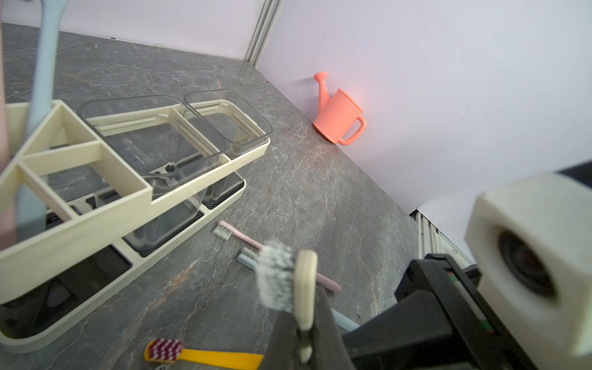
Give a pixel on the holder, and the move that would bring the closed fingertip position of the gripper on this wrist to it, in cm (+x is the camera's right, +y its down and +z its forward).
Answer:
[128, 205], offset (-9.4, -3.9, 1.9)

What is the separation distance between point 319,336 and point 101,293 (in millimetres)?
182

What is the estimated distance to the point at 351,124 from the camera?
24.09 inches

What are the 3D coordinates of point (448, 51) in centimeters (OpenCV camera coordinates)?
(36.7, -29.9, 50.8)

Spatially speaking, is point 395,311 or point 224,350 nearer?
point 395,311

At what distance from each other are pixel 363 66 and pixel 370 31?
3.16 inches

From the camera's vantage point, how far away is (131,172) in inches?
4.80

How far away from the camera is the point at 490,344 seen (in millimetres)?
80

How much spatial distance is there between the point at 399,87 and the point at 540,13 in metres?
0.28

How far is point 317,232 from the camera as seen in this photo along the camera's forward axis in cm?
34.4

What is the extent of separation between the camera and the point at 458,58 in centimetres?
50.4

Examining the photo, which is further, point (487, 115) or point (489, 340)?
point (487, 115)

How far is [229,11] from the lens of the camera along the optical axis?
1.846 feet

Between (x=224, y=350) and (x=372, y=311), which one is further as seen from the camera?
(x=372, y=311)

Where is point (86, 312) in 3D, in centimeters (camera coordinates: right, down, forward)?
(-15.6, 9.0, 15.2)

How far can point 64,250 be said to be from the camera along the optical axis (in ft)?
0.32

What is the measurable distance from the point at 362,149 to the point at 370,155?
0.03 m

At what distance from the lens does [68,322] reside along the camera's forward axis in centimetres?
14.3
